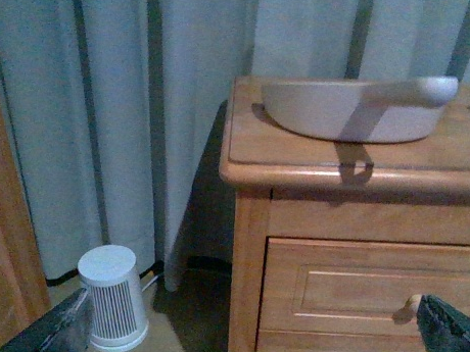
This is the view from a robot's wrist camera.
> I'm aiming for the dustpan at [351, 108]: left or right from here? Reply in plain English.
To center on the dustpan at [351, 108], the arm must translate right.
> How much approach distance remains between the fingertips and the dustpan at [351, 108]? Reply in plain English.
Depth-wise, along the approach, the dustpan at [351, 108] lies in front of the fingers by 35.2cm.
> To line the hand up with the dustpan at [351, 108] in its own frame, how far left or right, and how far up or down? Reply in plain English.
To center the dustpan at [351, 108] on the tool axis, the gripper moves 13.3cm right and 4.2cm down.
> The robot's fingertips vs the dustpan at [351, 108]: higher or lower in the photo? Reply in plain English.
The robot's fingertips are lower in the photo.
